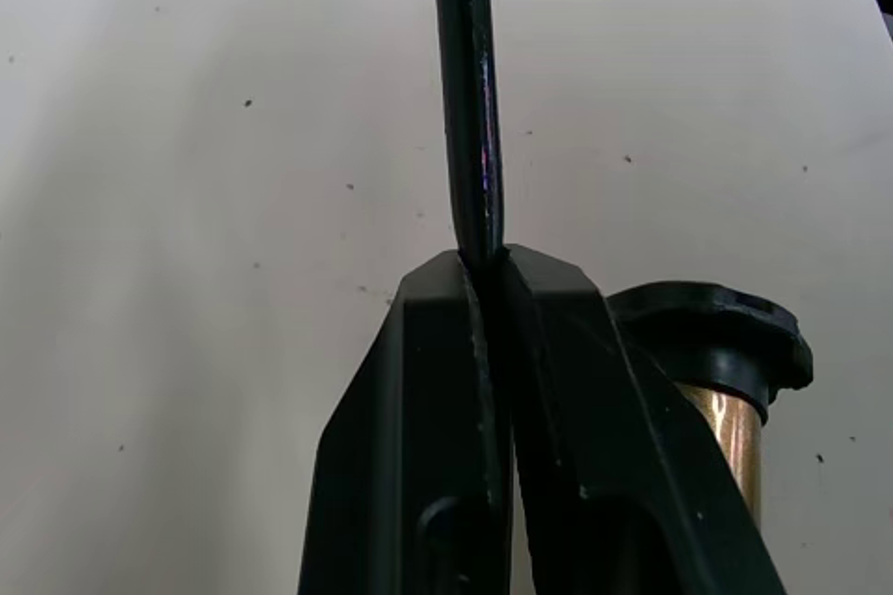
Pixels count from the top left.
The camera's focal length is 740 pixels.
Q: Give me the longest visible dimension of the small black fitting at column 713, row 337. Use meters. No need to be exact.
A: I'd put the small black fitting at column 713, row 337 at 0.04m.
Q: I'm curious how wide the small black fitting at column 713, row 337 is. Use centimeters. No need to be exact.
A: That'd be about 2cm.
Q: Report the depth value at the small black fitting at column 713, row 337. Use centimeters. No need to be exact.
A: 14cm.
